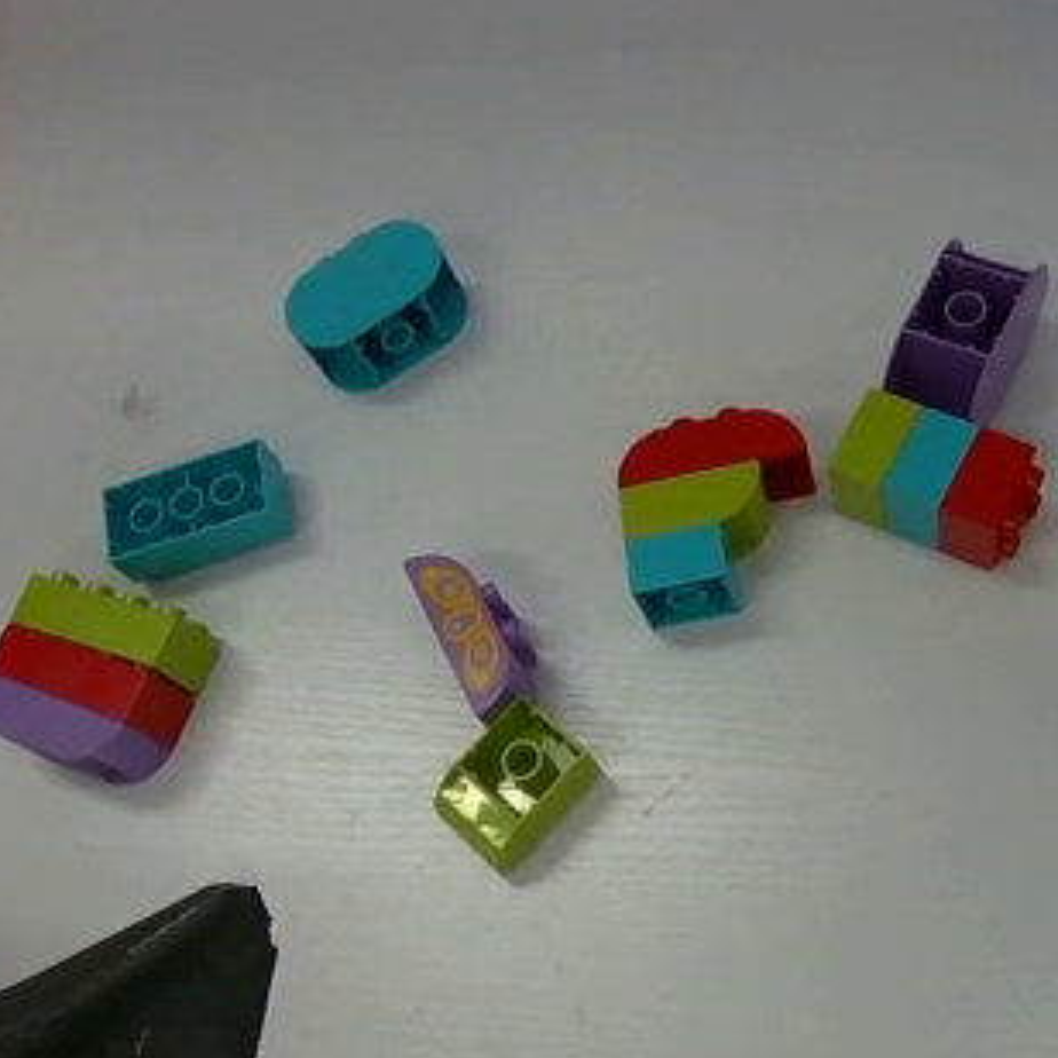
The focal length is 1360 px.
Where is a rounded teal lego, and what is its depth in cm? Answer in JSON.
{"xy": [383, 304], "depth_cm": 48.3}
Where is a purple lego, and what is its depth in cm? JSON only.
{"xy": [970, 328], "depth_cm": 42.7}
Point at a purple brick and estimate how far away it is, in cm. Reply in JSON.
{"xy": [53, 729], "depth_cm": 45.3}
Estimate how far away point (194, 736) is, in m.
0.477
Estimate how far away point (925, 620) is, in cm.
43.8
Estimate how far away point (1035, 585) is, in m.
0.434
